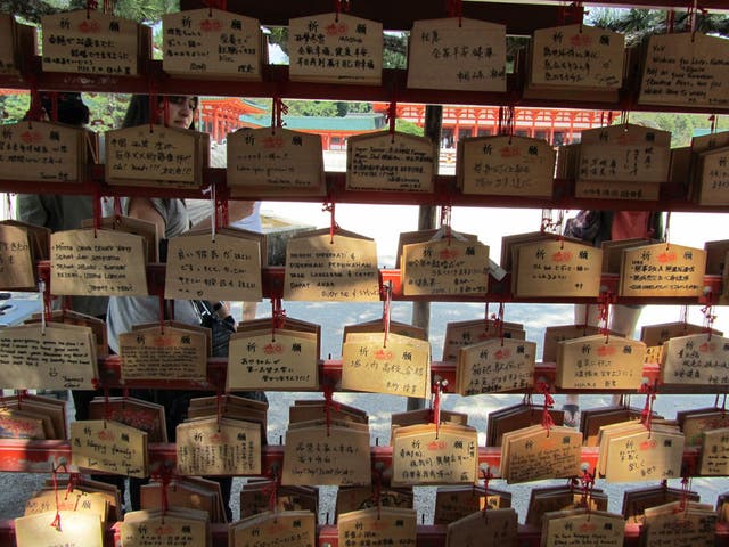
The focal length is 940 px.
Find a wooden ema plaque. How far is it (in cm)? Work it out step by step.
Position in the image: (93, 43)
Opposite edges: (43, 39), (150, 48)
Size in the image = √((150 - 43)² + (48 - 39)²) = 107 px
Physical size ≈ 14.9 cm
Distance = focal length · physical size / size in the image = 940 · 14.9 / 107 = 130.9 cm
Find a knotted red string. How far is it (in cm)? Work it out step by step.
Position in the image: (56, 496)
Opposite edges: (56, 529), (58, 465)
Size in the image = √((58 - 56)² + (529 - 465)²) = 64 px
Physical size ≈ 9.9 cm
Distance = focal length · physical size / size in the image = 940 · 9.9 / 64 = 145.4 cm
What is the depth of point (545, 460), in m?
1.474
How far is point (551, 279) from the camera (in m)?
1.397
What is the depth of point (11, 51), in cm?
131.7
